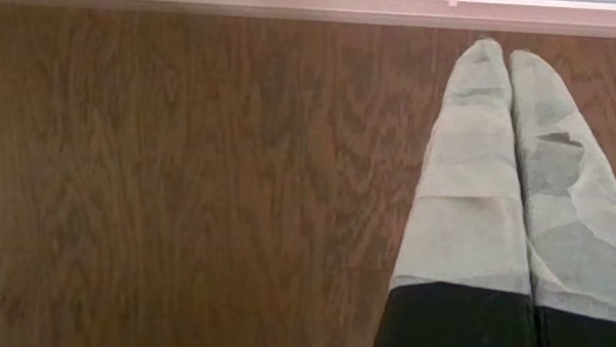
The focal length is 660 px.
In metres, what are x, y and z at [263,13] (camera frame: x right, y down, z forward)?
(-0.040, -0.145, 0.599)

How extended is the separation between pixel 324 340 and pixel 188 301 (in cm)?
12.7

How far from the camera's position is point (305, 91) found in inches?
23.61

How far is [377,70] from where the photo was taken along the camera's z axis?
58.6 cm

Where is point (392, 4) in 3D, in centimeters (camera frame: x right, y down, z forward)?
(7.1, -14.4, 54.4)

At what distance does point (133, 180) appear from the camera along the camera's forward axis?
63.5cm

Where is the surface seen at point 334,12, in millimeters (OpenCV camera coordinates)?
(23, -145, 582)

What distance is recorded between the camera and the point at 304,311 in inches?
24.09

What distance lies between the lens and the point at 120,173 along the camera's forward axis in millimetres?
637

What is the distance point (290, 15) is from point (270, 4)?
0.021 metres

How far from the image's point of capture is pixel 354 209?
59.8 cm

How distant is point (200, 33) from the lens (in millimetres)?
614

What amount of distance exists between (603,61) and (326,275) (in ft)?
1.048

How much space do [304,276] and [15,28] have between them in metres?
0.349

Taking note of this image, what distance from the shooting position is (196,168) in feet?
2.044

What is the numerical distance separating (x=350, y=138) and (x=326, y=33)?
9.8 cm

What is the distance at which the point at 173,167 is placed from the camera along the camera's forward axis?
24.69 inches

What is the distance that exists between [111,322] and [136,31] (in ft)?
0.866
